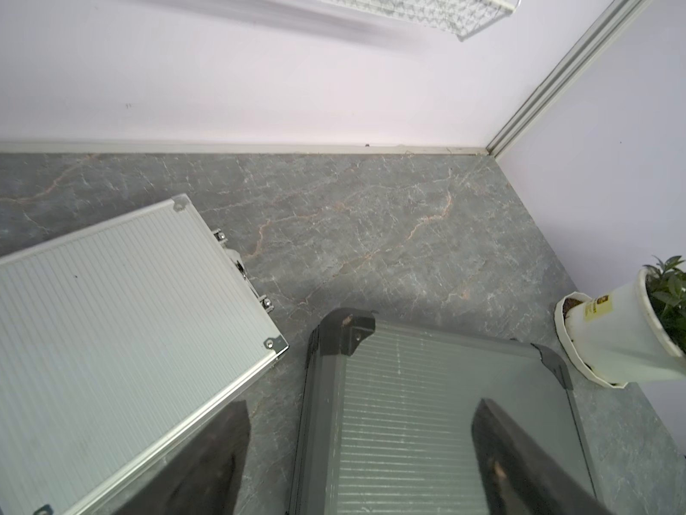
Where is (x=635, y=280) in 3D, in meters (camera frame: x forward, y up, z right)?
(0.426, -0.034, 0.452)

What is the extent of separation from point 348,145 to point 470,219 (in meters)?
0.28

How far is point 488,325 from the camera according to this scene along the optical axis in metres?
0.47

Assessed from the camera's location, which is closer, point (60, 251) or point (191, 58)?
point (60, 251)

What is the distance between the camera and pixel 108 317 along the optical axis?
10.40 inches

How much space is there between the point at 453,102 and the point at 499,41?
117 mm

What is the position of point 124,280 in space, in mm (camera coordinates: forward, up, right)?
(281, -20, -206)

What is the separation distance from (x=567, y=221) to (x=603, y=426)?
391mm

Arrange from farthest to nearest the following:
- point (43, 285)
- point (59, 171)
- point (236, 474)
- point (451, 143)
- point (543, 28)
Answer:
point (451, 143)
point (543, 28)
point (59, 171)
point (43, 285)
point (236, 474)

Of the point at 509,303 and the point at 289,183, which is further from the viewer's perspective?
the point at 509,303

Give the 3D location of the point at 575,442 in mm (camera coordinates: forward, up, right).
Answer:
(309, -190, 256)

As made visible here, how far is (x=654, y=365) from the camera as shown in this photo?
0.41 meters

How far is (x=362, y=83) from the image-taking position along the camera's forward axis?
1.583ft

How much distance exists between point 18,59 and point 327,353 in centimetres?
44.3

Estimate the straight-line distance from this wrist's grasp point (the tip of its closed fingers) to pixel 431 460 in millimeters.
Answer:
214

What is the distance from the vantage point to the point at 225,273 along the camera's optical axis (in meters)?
0.31

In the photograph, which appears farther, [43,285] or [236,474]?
[43,285]

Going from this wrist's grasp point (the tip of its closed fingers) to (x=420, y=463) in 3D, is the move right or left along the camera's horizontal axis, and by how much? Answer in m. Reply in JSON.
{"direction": "right", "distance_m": 0.064}

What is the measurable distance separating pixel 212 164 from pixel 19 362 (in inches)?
11.84

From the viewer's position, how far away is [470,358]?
1.036 feet

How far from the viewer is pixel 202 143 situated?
458mm

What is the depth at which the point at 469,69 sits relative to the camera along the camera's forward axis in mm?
530

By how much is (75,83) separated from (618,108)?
883 mm

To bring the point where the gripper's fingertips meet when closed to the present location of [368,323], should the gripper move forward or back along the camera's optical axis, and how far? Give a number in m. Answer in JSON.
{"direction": "forward", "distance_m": 0.199}

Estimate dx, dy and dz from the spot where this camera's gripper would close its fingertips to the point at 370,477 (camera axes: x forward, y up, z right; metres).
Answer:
(0.140, -0.118, 0.019)

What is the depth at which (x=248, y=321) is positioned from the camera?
0.30 m

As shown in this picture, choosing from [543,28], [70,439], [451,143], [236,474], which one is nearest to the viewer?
[236,474]
